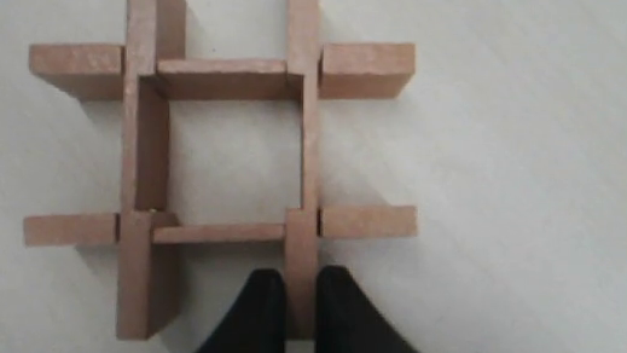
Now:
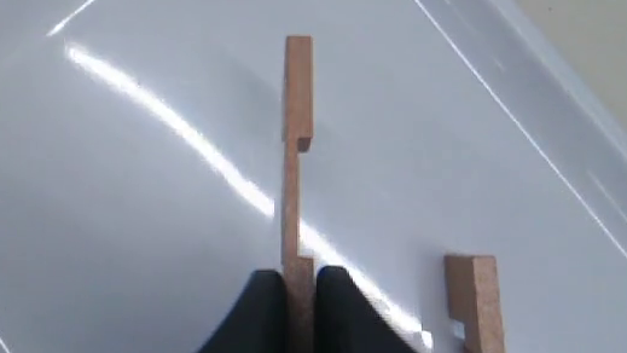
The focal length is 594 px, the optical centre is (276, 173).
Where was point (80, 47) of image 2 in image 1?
out of view
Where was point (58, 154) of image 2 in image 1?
out of view
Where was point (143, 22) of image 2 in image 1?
out of view
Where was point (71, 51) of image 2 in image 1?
out of view
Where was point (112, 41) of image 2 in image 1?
out of view
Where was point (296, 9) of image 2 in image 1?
out of view
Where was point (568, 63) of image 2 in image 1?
out of view
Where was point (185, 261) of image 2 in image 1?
out of view
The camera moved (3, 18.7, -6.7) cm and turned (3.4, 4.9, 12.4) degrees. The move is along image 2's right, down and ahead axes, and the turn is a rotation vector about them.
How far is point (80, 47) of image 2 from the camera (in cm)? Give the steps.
Match in image 1: out of view, so can't triangulate
Depth by eye ≈ 18.3 cm
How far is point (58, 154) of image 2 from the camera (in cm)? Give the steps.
Match in image 1: out of view, so can't triangulate
Depth by eye ≈ 17.8 cm
